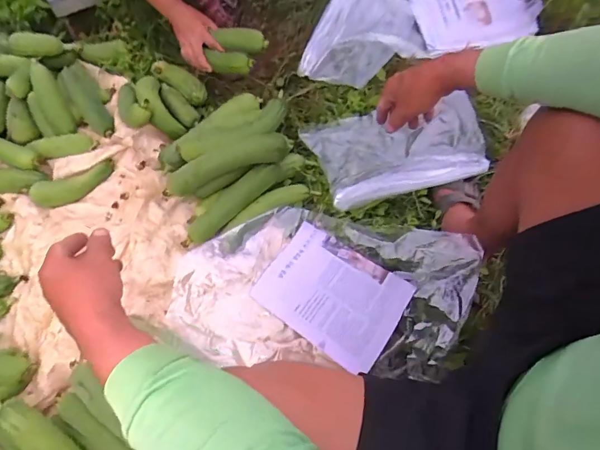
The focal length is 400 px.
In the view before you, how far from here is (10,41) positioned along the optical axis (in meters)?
0.987

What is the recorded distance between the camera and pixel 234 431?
302 mm

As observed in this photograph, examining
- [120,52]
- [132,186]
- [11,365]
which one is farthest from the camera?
[120,52]

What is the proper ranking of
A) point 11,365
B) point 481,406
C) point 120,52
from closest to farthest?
point 481,406, point 11,365, point 120,52

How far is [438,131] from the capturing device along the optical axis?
0.896 m

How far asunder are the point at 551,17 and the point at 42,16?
51.97 inches

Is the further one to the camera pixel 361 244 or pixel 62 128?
pixel 62 128

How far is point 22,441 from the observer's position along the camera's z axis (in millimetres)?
662

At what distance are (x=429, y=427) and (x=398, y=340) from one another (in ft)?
0.940

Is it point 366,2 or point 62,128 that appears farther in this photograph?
point 366,2

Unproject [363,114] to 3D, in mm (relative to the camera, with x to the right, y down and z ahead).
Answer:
(155, -267, 968)

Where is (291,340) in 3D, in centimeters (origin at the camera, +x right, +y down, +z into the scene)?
(-1.7, 22.1, 76.6)

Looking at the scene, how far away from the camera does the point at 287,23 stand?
3.743 ft

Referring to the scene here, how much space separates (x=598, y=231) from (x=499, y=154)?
0.481m

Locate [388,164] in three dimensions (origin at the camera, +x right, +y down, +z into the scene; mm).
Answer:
(190, -129, 860)

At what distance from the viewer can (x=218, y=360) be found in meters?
0.777

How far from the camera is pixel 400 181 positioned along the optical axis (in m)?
0.846

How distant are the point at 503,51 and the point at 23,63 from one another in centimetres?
101.1

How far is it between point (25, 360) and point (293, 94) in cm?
80.1

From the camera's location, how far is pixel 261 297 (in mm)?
796

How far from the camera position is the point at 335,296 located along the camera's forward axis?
30.91 inches

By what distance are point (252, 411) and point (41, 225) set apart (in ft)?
2.456

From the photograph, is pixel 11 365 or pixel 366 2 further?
pixel 366 2
